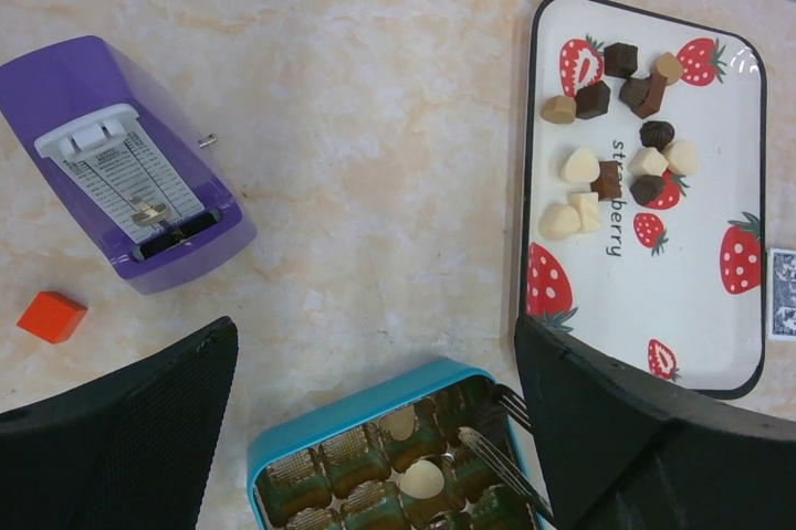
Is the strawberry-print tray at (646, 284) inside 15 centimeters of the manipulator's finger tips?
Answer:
No
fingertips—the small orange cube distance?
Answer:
25.3 centimeters
